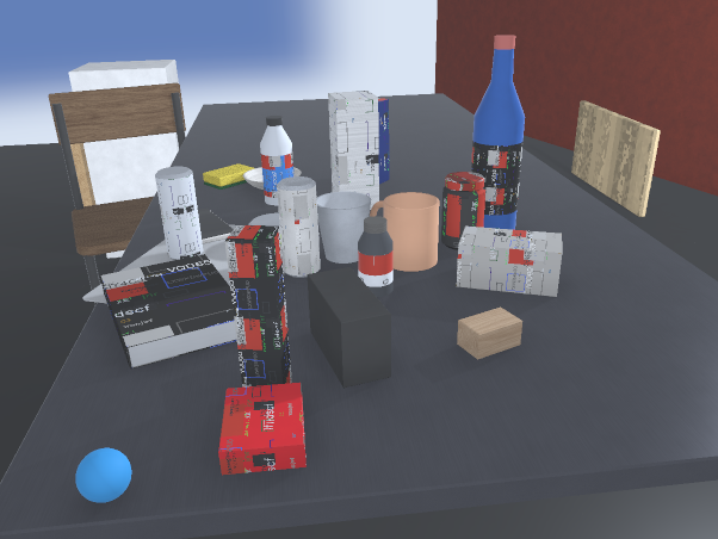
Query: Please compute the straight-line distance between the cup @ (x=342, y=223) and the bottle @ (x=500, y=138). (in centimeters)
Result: Roughly 26.9 centimeters
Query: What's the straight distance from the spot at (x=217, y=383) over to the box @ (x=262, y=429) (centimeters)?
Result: Roughly 13.1 centimeters
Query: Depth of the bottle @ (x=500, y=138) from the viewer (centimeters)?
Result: Roughly 95.0 centimeters
